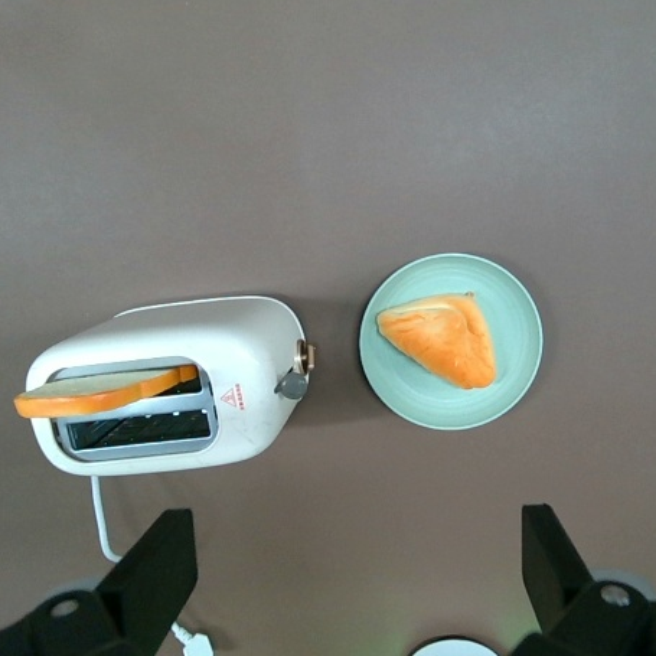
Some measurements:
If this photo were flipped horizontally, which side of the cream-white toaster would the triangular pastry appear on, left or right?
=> Left
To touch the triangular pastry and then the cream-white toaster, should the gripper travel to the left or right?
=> Left
